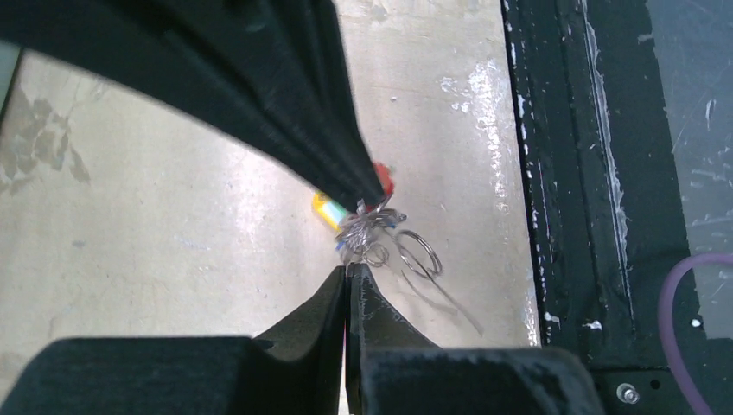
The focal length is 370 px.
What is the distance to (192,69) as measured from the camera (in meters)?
0.088

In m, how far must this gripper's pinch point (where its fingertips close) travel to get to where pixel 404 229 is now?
0.151

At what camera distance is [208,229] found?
0.997 ft

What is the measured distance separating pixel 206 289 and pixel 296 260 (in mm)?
77

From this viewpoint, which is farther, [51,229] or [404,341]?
[51,229]

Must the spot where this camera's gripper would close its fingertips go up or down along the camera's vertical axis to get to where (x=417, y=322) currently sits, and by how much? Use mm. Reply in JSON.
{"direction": "down", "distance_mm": 62}

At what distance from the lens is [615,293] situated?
0.897 ft

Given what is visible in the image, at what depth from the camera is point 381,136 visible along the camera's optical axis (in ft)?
1.004

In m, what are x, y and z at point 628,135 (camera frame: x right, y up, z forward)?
(0.200, 0.059, 0.286)

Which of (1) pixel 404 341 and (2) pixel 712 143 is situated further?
(2) pixel 712 143

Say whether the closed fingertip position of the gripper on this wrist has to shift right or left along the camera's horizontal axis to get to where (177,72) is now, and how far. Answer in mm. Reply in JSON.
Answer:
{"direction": "left", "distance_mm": 39}

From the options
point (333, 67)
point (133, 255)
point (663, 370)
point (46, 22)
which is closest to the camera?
point (46, 22)

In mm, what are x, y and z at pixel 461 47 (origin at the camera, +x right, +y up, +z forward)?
(75, 138, 312)

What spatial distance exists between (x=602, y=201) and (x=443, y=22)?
7.68 inches

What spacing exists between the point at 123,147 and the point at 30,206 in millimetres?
93

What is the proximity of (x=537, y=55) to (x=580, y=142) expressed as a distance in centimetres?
8.0

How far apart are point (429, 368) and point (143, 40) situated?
8.9 centimetres

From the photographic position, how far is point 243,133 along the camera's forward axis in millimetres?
105

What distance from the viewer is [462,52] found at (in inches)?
12.27

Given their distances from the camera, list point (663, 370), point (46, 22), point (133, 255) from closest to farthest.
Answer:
1. point (46, 22)
2. point (663, 370)
3. point (133, 255)

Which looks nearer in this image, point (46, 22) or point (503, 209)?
point (46, 22)

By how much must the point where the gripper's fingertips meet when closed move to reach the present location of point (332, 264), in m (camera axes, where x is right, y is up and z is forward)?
(-0.024, -0.019, 0.146)

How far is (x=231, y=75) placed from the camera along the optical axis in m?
0.094

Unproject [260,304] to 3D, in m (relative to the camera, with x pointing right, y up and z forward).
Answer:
(-0.089, -0.074, 0.293)

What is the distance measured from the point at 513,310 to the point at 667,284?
113 millimetres

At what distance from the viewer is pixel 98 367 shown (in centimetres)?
3.2

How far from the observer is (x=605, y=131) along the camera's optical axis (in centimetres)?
28.8
